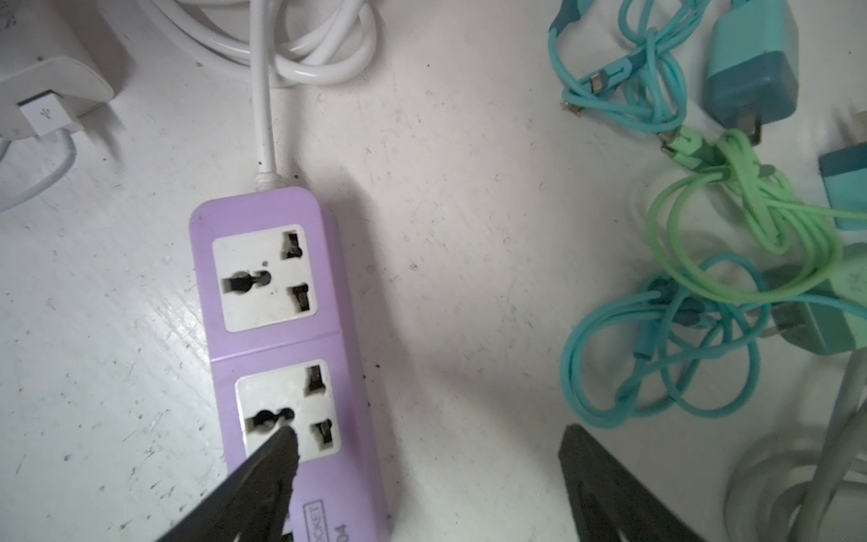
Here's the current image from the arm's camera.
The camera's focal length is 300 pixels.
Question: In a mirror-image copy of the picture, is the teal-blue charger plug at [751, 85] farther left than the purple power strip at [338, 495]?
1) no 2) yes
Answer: 2) yes

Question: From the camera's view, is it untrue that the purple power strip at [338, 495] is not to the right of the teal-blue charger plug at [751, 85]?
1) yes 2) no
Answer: 2) no

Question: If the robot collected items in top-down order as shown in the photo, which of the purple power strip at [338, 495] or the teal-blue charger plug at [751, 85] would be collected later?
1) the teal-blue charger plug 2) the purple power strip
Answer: 2) the purple power strip

